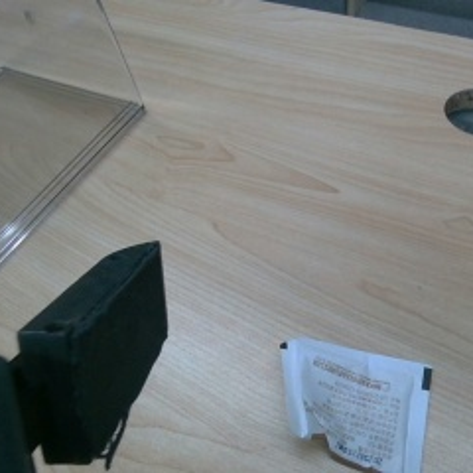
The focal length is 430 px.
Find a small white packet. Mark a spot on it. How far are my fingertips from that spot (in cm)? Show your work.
Where the fingertips would meet: pixel (330, 261), depth ≈ 11.2 cm
Small white packet: pixel (357, 391), depth ≈ 18.3 cm
Forward = object depth - fingertip depth = 18.3 - 11.2 = 7.1 cm
Right of the fingertips ≈ 1.7 cm
Down from the fingertips ≈ 6.0 cm
Total distance = sqrt(forward^2 + right^2 + down^2) = sqrt(7.1^2 + 1.7^2 + 6.0^2) = 9.4 cm
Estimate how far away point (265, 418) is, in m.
0.184
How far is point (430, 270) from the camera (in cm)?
21.9
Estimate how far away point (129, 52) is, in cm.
35.7
